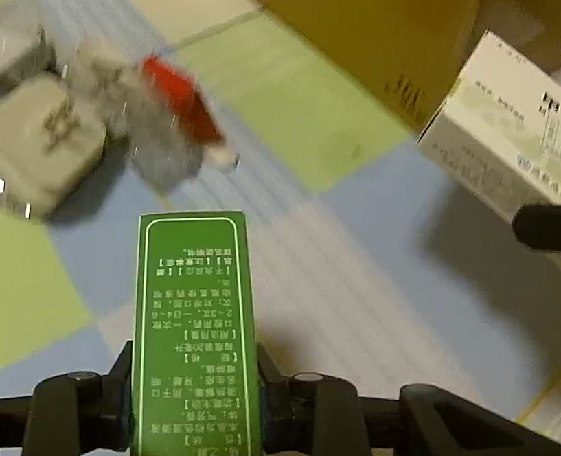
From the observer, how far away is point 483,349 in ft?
0.855

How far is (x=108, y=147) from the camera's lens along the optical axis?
12.64 inches

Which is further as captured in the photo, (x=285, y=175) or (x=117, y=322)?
(x=285, y=175)

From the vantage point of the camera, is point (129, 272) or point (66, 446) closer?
point (66, 446)

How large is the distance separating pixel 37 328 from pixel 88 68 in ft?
0.510

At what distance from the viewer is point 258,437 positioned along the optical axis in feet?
0.357

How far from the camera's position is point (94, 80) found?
0.900ft

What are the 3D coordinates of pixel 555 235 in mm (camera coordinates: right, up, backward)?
(99, -2, -165)

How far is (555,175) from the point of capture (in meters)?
0.174

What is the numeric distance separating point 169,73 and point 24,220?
128 millimetres

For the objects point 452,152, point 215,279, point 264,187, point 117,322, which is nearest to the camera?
point 215,279

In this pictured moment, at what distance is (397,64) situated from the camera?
31.3 centimetres

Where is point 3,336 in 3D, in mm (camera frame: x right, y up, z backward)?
(-150, -60, -248)

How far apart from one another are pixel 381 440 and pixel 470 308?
19.5 centimetres

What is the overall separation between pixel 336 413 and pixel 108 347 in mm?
191

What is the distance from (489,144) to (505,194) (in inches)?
0.83

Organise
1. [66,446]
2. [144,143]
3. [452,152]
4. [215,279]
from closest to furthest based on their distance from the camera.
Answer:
[66,446]
[215,279]
[452,152]
[144,143]

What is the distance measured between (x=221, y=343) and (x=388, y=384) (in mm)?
155

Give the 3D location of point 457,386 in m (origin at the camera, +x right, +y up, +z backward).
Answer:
(0.095, -0.081, -0.249)

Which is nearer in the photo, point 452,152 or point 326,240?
point 452,152

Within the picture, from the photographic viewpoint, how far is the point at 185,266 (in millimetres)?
132

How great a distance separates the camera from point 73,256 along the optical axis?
278mm

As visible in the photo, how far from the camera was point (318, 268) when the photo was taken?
0.924ft
